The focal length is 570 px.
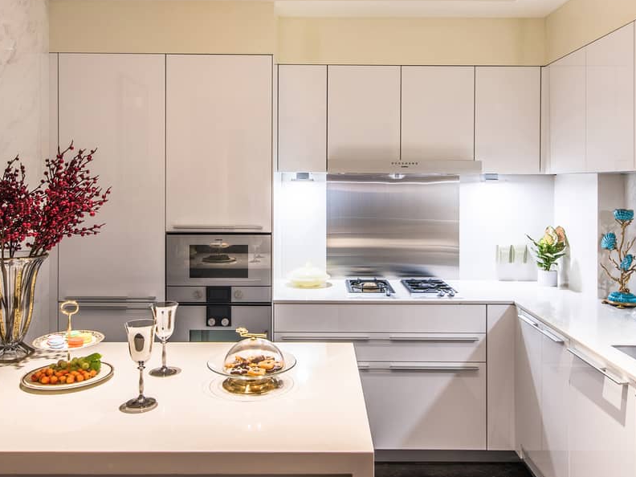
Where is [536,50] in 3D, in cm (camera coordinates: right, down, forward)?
(132, -115, 354)

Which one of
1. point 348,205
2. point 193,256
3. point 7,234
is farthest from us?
point 348,205

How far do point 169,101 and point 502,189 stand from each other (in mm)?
2198

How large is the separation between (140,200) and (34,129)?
2.15ft

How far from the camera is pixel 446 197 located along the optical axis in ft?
12.5

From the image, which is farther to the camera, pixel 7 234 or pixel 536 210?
pixel 536 210

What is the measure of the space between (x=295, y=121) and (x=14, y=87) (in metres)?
1.56

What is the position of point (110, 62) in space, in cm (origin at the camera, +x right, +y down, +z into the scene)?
(-115, -98, 303)

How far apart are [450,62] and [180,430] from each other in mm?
2857

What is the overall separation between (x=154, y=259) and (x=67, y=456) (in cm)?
194

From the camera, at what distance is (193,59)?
307 cm

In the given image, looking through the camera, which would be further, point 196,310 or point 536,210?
point 536,210

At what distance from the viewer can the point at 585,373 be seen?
2470mm

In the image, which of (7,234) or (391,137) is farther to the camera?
(391,137)

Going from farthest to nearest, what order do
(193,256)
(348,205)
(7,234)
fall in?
(348,205) > (193,256) > (7,234)

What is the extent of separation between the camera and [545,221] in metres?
3.85

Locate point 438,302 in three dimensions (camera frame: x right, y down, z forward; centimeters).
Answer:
(64, 34, 321)

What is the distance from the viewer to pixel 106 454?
1256 millimetres

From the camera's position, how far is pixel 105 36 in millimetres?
3032

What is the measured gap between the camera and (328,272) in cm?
380

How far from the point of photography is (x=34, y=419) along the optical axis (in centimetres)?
139

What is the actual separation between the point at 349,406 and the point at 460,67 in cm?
256

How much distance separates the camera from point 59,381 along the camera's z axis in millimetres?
1578
